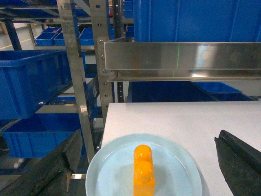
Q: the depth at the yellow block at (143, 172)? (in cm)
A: Approx. 22.7 cm.
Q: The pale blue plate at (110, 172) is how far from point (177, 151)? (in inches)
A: Approx. 5.1 in.
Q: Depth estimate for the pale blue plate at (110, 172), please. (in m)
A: Approx. 0.287 m.
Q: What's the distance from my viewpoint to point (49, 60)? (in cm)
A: Approx. 62.6 cm.
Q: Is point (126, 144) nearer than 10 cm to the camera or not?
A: No.
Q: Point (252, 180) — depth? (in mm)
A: Approx. 75 mm.
